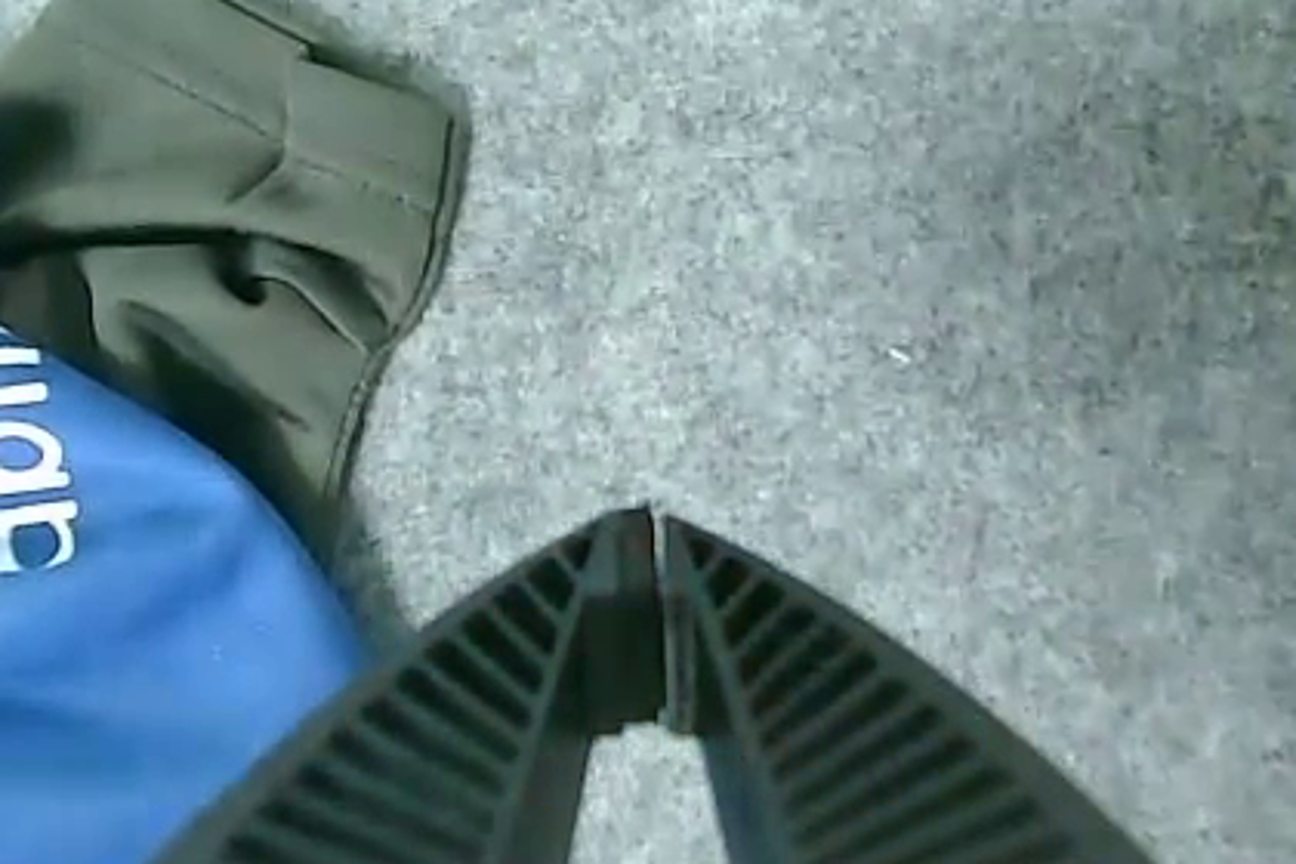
The estimated width of the dark olive shirt @ column 217, row 236 is 8.3cm.
Measured from the camera, the dark olive shirt @ column 217, row 236 is 22.2cm away.
